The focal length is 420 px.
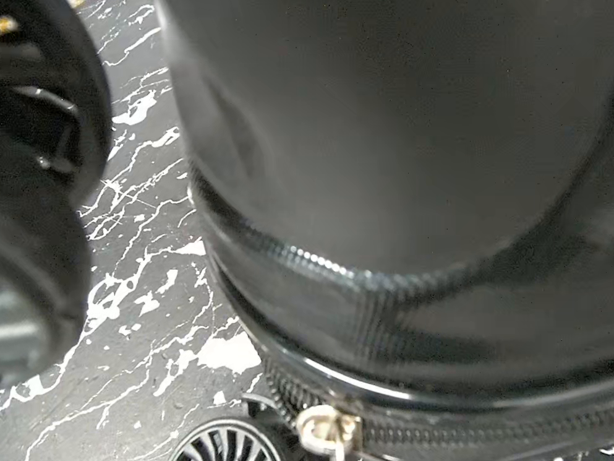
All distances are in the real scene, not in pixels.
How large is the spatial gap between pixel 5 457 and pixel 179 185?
0.17 meters

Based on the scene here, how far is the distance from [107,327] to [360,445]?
196 millimetres

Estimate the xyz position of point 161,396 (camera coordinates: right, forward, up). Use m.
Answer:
(-0.073, 0.212, -0.079)

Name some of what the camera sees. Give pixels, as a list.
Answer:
- zippers (598,420)

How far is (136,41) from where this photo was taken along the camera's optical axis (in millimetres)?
446

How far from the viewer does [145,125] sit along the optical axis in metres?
0.36

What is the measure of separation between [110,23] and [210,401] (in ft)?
1.39

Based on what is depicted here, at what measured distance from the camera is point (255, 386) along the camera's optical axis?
7.97 inches

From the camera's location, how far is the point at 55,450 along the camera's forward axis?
209mm

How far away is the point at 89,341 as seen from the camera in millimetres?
243

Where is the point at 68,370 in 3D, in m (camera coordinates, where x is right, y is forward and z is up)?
(-0.130, 0.235, -0.073)

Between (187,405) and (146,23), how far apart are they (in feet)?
1.29

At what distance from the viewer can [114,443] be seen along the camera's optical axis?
0.20 meters

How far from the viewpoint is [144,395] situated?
215 millimetres

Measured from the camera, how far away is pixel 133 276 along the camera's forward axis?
263 millimetres
